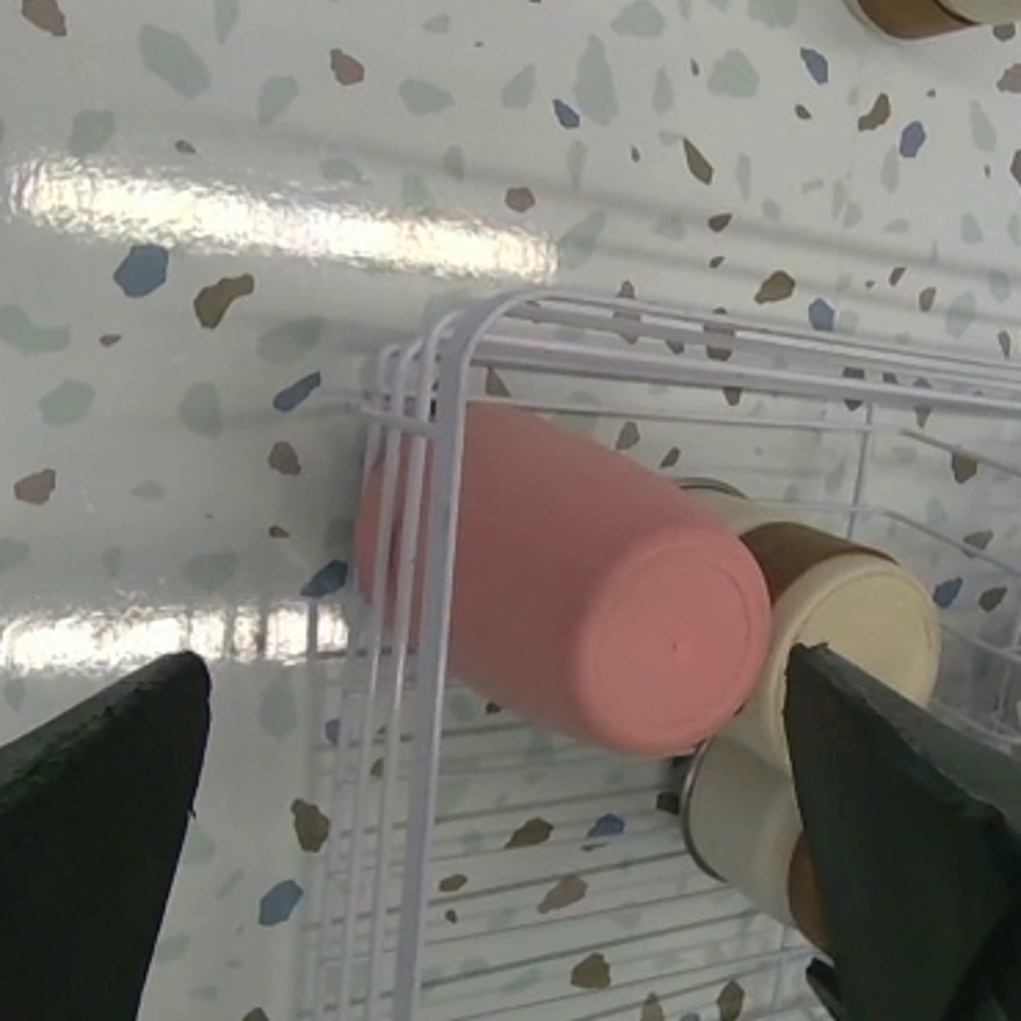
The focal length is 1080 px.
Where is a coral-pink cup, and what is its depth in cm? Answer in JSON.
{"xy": [611, 608], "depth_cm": 22.1}
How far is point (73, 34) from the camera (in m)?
0.270
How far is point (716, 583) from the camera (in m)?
0.233
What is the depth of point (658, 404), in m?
0.379
